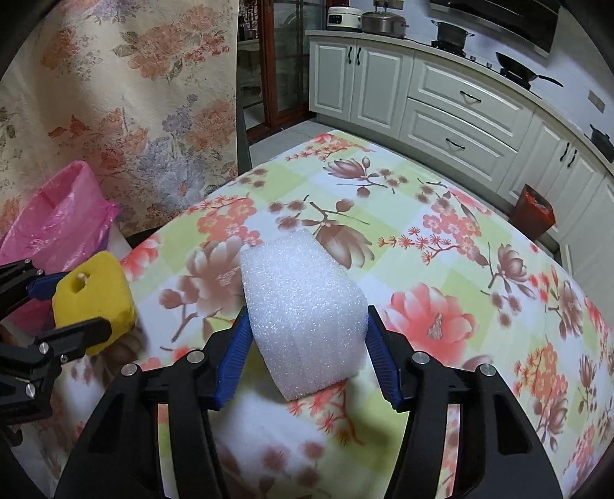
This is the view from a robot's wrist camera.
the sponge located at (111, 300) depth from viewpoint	0.100 metres
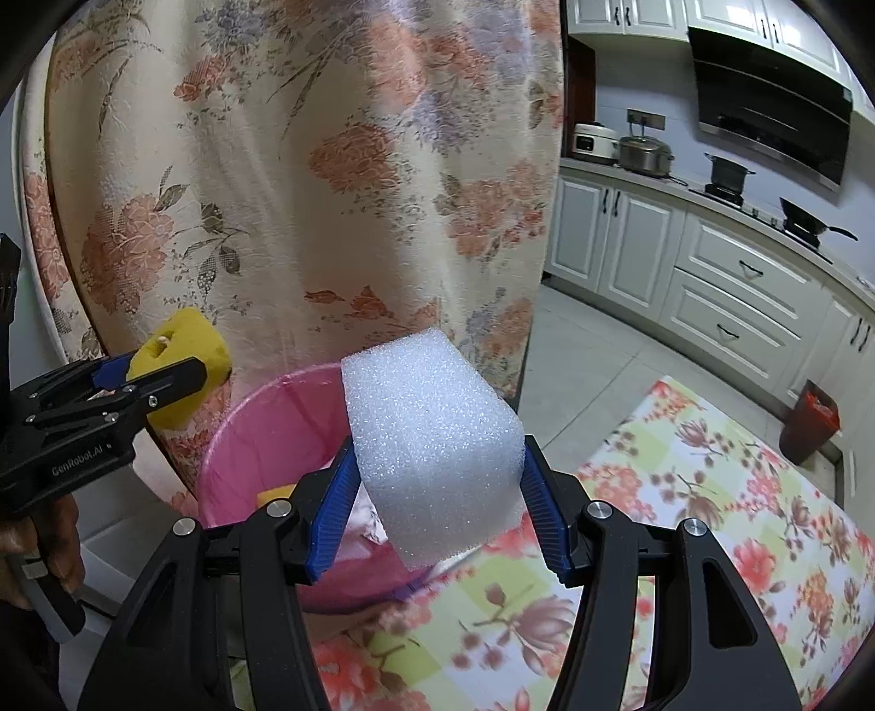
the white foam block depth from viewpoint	0.101 metres
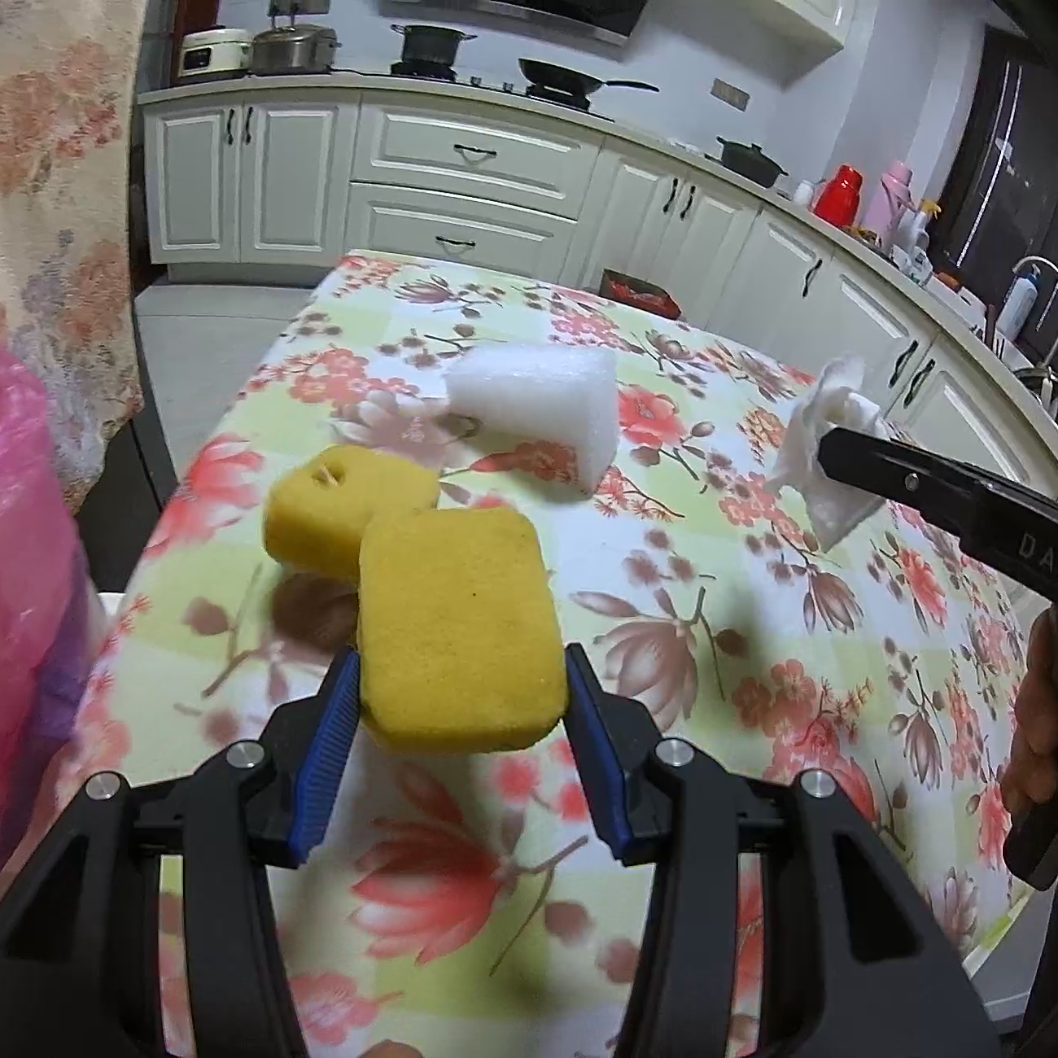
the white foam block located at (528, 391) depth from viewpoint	0.226 metres
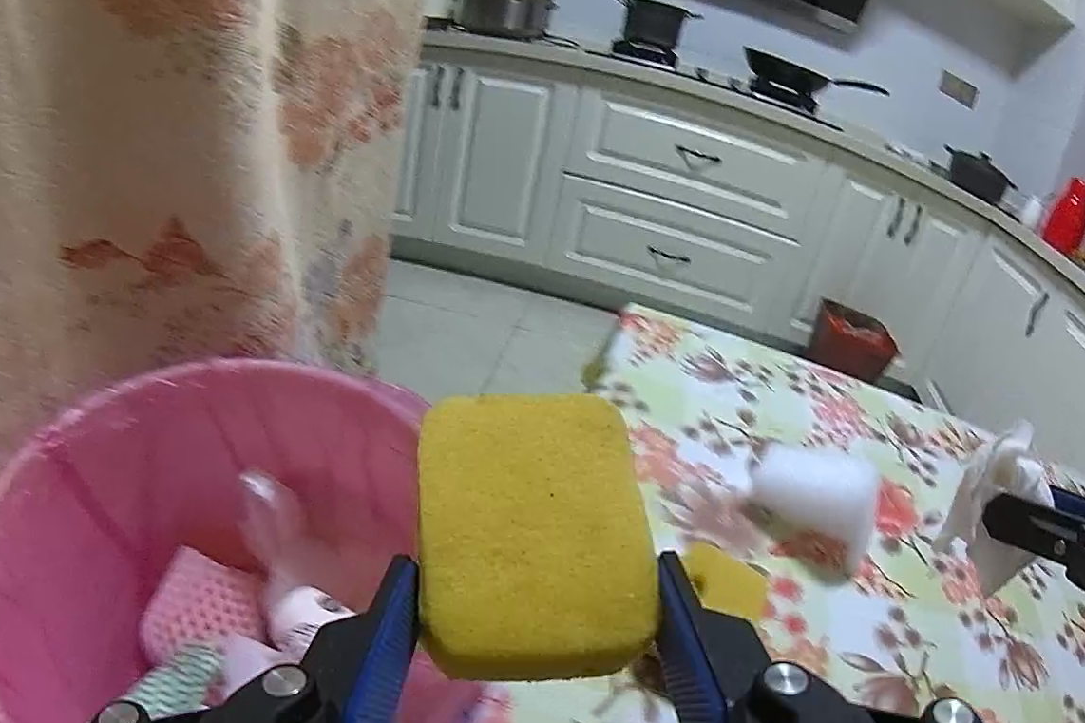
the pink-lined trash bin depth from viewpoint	0.238 metres
